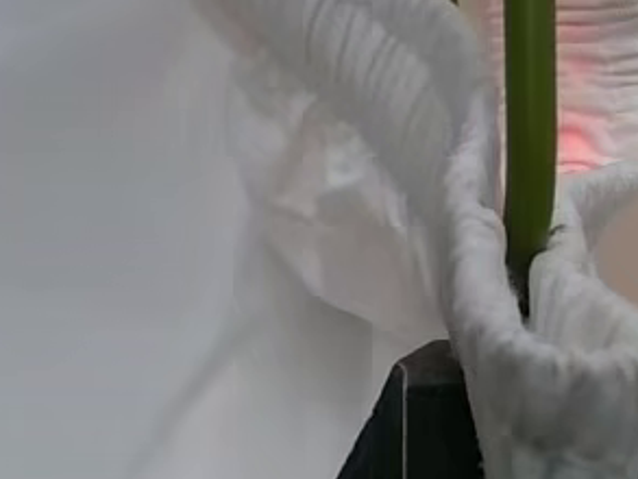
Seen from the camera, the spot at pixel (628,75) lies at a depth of 107 mm.
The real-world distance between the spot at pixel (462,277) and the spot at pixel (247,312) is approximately 129 mm.
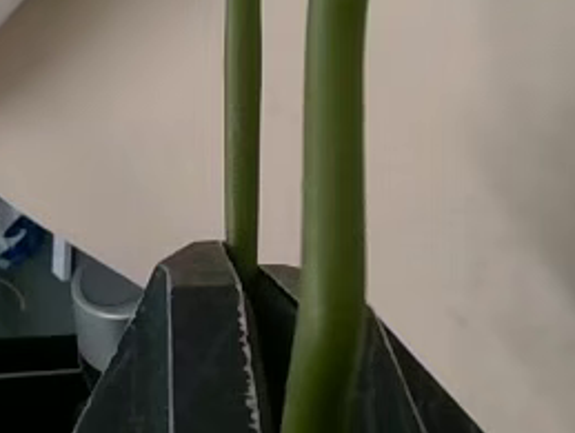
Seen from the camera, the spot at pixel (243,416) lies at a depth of 64 mm.
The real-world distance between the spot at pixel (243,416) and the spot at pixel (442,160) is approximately 81 mm.
